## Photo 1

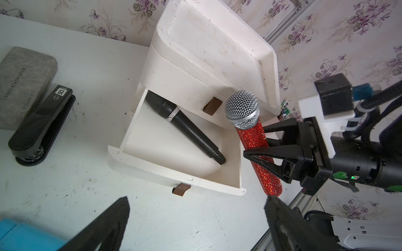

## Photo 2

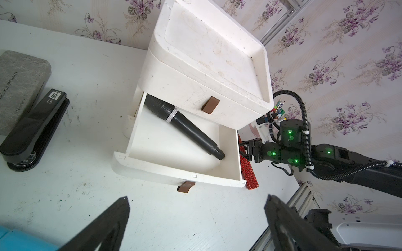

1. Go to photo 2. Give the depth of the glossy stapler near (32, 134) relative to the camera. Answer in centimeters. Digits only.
23.1
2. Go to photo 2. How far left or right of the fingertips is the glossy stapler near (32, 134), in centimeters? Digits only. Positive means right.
-27.3
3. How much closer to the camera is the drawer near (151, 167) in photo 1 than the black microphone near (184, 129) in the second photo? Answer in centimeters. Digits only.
11.7
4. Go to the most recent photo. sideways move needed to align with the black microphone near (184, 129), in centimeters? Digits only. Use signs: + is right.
-3.1
